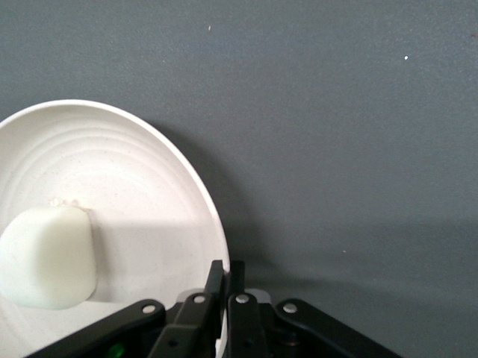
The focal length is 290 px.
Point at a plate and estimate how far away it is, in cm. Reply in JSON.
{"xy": [135, 171], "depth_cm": 17.0}
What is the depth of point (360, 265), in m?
0.16
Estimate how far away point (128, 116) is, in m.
0.16
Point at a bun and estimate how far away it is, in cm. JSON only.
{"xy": [48, 257], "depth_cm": 15.5}
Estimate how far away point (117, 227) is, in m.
0.18
